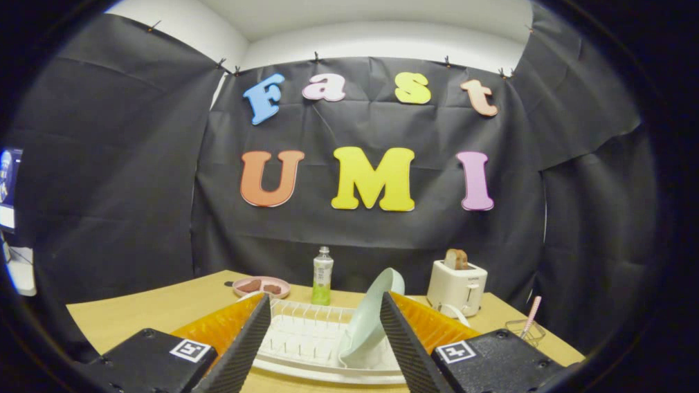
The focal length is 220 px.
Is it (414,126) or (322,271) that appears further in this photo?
(414,126)

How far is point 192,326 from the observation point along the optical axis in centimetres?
6.8

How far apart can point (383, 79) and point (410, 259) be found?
938mm

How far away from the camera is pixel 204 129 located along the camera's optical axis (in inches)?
37.12

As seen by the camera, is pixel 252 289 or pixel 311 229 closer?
pixel 252 289

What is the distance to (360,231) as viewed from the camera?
85.0cm

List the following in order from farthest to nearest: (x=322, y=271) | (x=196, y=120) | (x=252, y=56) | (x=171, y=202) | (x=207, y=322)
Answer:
(x=252, y=56) > (x=196, y=120) > (x=171, y=202) > (x=322, y=271) > (x=207, y=322)

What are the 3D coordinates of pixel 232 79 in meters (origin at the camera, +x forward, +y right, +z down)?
(1.005, -0.664, -0.812)

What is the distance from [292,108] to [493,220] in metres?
1.07

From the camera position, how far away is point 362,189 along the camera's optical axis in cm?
87.4

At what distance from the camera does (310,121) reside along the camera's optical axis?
0.94m

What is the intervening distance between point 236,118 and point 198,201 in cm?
51.6

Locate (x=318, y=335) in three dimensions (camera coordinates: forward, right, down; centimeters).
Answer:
(38.1, -5.9, 33.5)

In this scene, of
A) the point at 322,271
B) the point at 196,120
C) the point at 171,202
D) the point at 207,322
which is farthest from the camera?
the point at 196,120

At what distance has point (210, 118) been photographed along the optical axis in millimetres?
947

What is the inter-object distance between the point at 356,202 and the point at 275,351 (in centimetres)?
66.8

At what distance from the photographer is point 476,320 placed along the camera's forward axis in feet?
1.43

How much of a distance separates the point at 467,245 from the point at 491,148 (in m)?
0.50

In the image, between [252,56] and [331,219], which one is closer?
[331,219]

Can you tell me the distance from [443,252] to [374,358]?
61.3cm

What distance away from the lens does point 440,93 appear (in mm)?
893

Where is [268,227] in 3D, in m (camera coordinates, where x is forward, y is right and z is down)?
(0.876, -0.333, 0.145)

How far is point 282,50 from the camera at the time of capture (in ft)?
3.56
